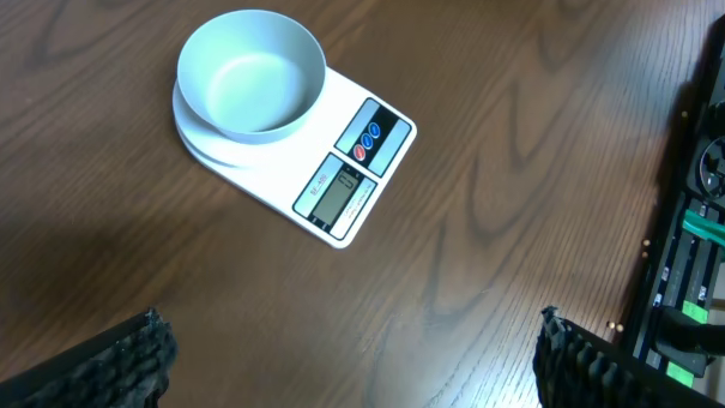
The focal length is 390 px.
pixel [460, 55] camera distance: 45.3 centimeters.
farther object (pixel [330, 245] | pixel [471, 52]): Pixel [471, 52].
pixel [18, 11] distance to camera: 39.6 centimeters.
